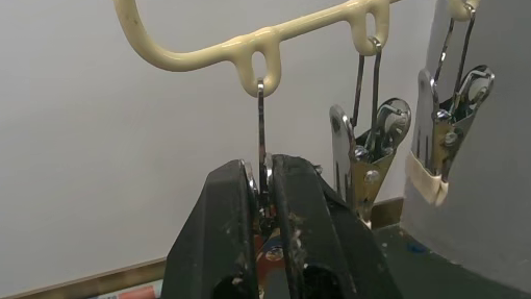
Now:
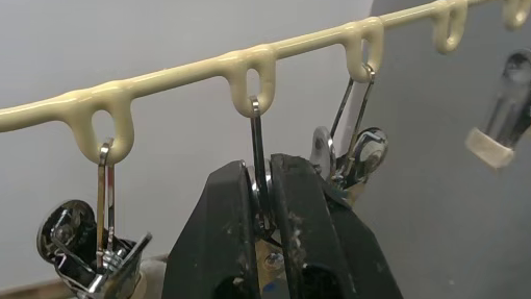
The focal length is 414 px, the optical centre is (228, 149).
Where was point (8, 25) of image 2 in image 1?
[91, 27]
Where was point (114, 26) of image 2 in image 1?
[184, 18]
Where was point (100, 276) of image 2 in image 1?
hidden
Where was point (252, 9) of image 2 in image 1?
out of view
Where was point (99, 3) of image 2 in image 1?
out of view
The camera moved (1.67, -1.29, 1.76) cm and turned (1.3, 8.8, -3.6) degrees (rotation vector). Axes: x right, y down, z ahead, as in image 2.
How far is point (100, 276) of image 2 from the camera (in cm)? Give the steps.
In image 1: hidden, so can't triangulate
Depth by eye ≈ 14.0 cm
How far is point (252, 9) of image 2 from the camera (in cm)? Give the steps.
In image 1: out of view, so can't triangulate
Depth by eye ≈ 67.6 cm
